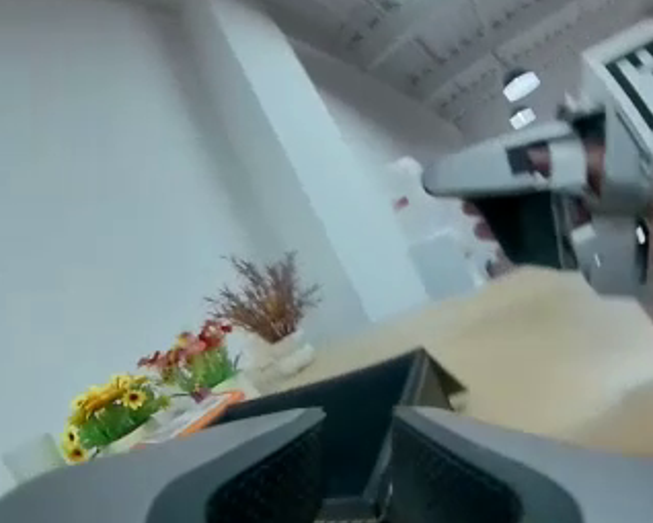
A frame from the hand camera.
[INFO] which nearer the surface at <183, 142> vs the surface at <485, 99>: the surface at <183, 142>
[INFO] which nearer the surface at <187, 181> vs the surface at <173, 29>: the surface at <187, 181>
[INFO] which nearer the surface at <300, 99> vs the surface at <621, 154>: the surface at <621, 154>
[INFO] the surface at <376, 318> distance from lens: 1185 mm
